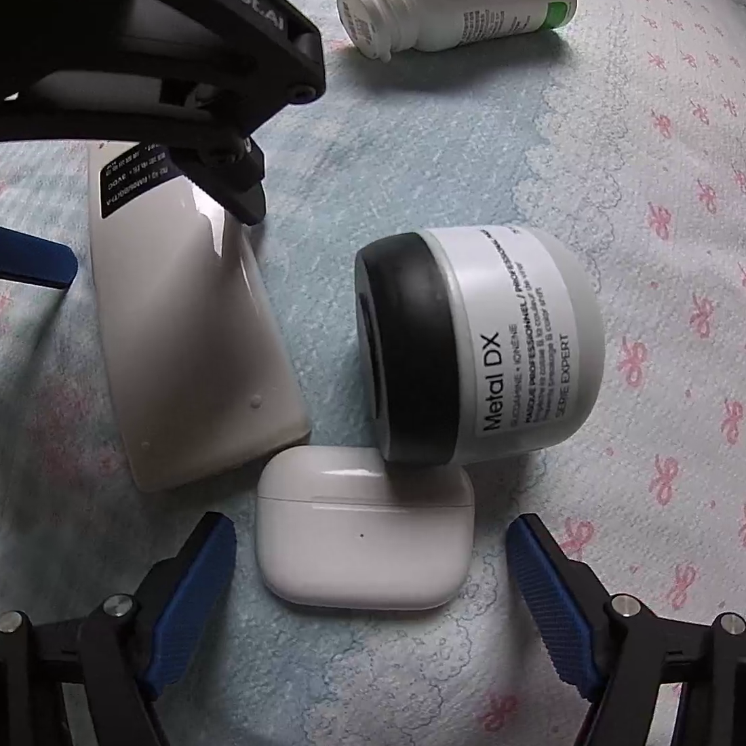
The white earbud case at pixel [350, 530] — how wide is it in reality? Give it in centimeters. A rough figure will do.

around 6 cm

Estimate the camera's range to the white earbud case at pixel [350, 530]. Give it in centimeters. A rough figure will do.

around 10 cm

